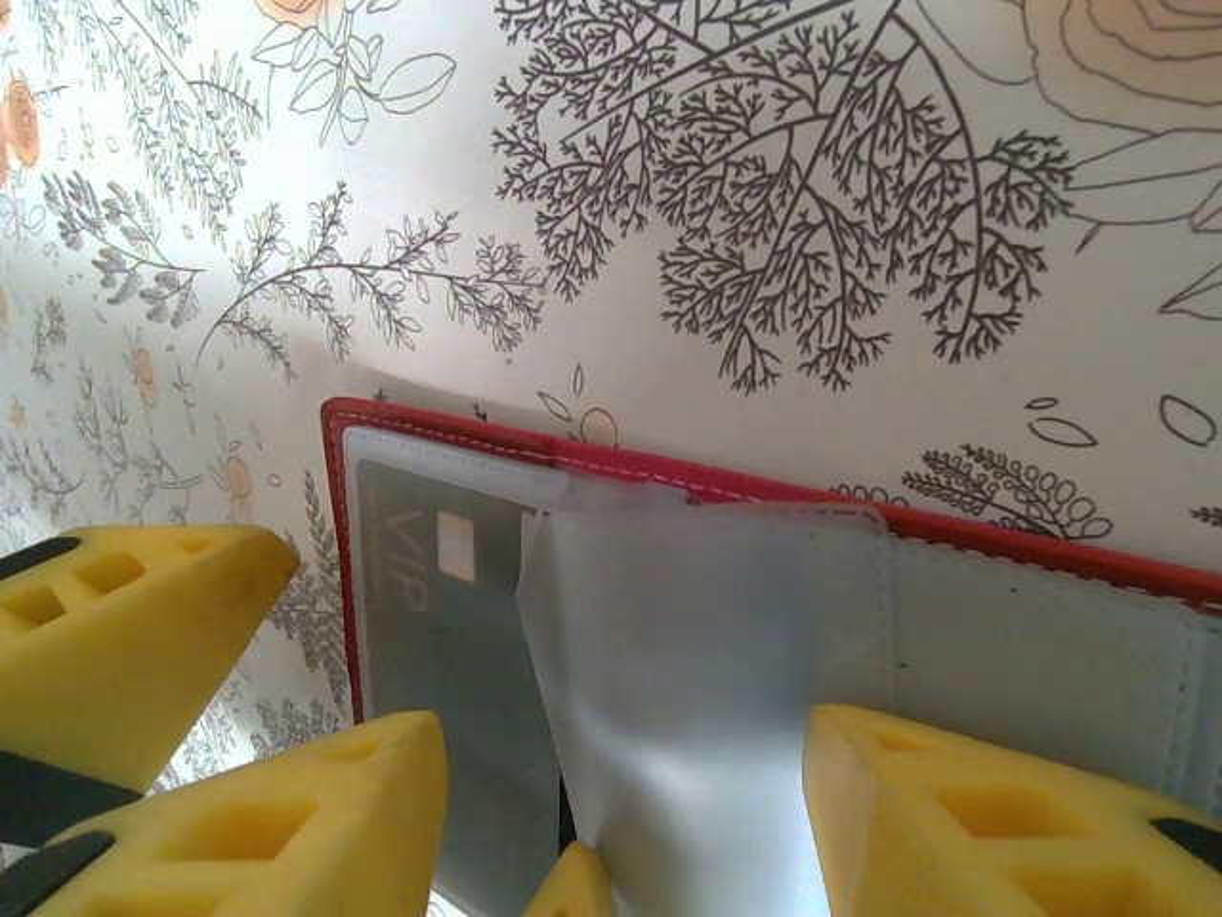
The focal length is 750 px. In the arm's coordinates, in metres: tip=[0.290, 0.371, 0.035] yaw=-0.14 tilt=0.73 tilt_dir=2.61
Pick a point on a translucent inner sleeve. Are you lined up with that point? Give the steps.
Translucent inner sleeve: pixel (707, 688)
Going straight down, the gripper lands at: (673, 708)
Gap right in the picture ~ 0.005 m
Gap up in the picture ~ 0.004 m
Picture right, in the arm's axes = (cos(yaw), sin(yaw)) = (cos(-0.14), sin(-0.14)) = (0.990, -0.140)
Picture up, in the arm's axes = (-sin(yaw), cos(yaw)) = (0.140, 0.990)
Move = gap right * picture right + gap up * picture up = 0.005 * (0.990, -0.140) + 0.004 * (0.140, 0.990) = (0.006, 0.003) m
New position = tip + move = (0.290, 0.371) + (0.006, 0.003) = (0.296, 0.374) m
Distance to move = sqrt(0.006**2 + 0.003**2) = 0.007 m
Lined up (within 0.02 m)? 0.007 < 0.02, so yes
